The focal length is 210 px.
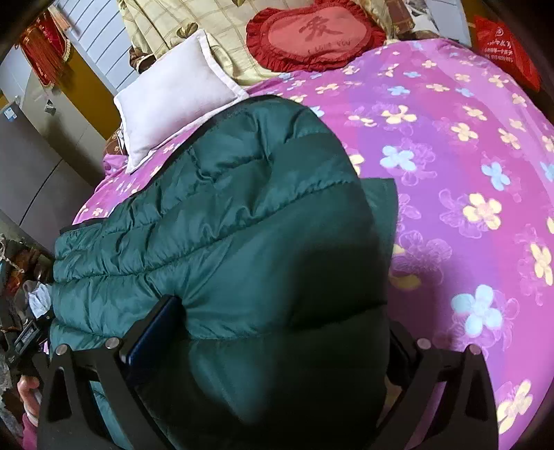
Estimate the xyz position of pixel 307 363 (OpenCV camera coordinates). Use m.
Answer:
(0.014, 0.044, 0.063)

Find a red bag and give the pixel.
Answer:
[505,51]

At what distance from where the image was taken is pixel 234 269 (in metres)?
0.087

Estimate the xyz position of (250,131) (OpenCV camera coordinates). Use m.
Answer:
(-0.010, -0.058, 0.107)

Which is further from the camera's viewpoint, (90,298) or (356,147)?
(356,147)

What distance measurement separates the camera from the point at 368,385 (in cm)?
5.2

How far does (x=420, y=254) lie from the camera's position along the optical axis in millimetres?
112

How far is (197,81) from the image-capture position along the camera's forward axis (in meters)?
0.443

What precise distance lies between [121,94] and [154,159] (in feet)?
1.349

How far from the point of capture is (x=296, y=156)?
93 mm

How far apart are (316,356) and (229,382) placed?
37 mm

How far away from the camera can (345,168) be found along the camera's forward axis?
8.6cm

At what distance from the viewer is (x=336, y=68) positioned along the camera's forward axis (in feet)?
1.387

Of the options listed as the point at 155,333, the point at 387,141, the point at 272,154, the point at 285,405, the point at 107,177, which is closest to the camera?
the point at 285,405

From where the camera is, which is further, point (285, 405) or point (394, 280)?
point (394, 280)

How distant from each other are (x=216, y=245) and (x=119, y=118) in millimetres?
1292

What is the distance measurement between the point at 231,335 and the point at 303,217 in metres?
0.059

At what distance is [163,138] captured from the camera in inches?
19.51
